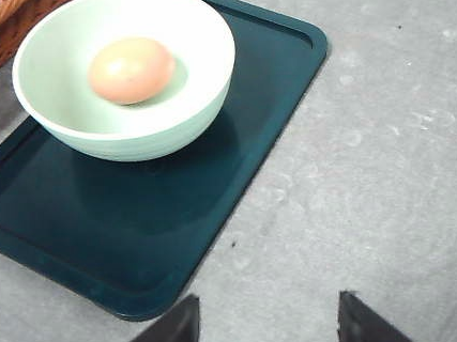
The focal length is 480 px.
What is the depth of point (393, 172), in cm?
32.9
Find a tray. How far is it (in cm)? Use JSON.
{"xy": [121, 232], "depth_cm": 30.0}
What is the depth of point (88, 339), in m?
0.269
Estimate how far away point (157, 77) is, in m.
0.322
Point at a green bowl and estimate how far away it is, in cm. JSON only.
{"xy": [204, 44], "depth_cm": 32.7}
